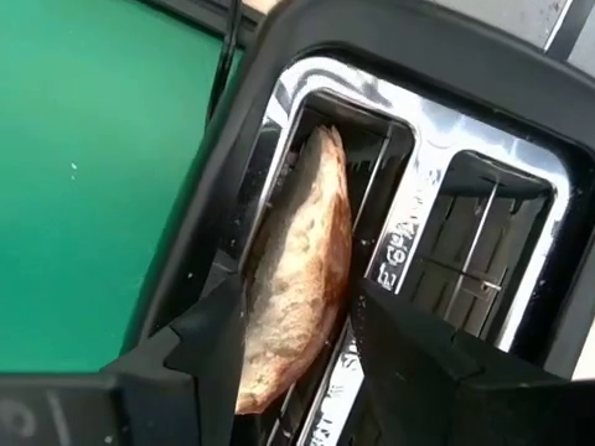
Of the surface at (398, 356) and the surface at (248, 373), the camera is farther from the surface at (248, 373).
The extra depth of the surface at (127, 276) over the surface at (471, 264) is 12 cm.
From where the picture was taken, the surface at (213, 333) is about 7 cm away.
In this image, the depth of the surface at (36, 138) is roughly 24 cm.
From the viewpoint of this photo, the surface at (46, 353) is 25 cm away.
